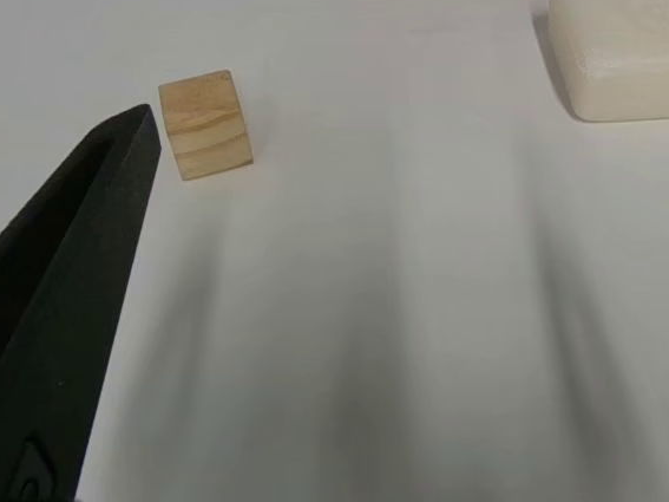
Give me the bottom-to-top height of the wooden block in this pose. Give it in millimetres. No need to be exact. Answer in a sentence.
It's 27 mm tall.

